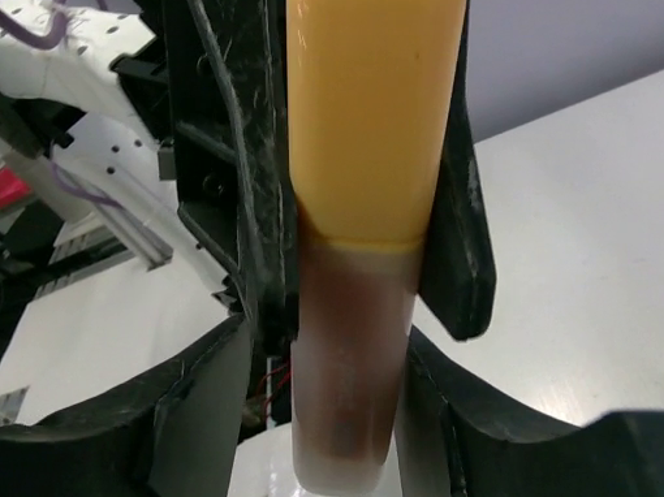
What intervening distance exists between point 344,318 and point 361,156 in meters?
0.031

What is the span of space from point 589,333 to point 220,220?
1.453ft

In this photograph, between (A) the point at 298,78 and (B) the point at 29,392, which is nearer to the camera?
(A) the point at 298,78

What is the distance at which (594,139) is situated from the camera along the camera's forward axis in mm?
638

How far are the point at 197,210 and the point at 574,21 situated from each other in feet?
2.345

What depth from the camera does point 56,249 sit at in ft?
3.490

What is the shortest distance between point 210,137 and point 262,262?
0.062 metres

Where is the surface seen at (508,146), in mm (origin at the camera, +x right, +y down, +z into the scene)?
(241, -139, 697)

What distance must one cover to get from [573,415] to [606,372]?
50mm

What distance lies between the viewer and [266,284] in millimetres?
74

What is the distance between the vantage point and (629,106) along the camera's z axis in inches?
25.66

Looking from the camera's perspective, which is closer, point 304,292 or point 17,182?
point 304,292

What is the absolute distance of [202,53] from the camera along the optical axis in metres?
0.127

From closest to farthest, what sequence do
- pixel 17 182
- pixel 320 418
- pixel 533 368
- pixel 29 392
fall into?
1. pixel 320 418
2. pixel 533 368
3. pixel 29 392
4. pixel 17 182

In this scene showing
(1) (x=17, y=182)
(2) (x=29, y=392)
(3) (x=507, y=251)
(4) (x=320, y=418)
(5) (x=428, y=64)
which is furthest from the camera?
(1) (x=17, y=182)

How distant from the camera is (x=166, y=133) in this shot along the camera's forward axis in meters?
0.280

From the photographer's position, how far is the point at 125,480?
0.063 metres

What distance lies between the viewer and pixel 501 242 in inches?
23.12

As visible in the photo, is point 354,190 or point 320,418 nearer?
point 354,190

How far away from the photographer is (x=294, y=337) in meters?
0.077

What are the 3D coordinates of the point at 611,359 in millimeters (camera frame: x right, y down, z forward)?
(248, 99, 446)

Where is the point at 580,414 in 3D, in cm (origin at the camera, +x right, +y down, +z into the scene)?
(21.0, 14.1, 42.5)

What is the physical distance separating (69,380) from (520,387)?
62.7 cm
